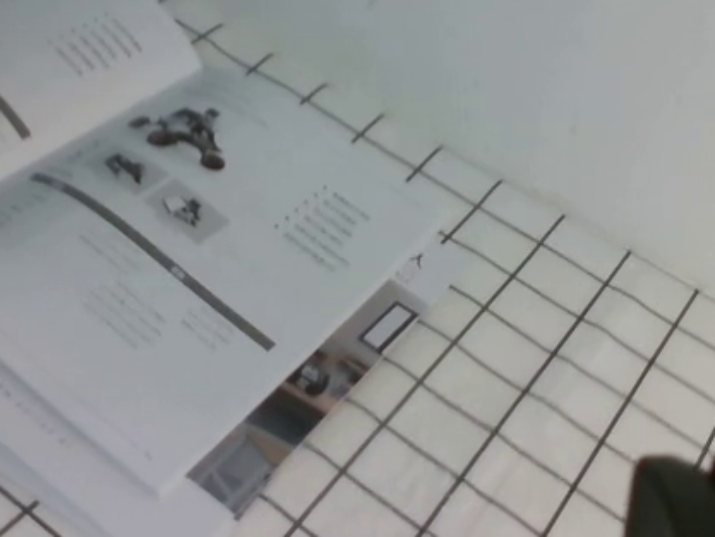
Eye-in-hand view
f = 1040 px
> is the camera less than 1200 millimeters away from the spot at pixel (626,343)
yes
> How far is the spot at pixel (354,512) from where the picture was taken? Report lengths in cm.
approximately 50.6 centimeters
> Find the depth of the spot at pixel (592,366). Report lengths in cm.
approximately 62.3 centimeters
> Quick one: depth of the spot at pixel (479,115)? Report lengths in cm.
approximately 70.9 centimeters
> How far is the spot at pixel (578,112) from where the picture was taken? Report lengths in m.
approximately 0.675 meters
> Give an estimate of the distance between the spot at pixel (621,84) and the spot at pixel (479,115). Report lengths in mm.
approximately 99 millimeters
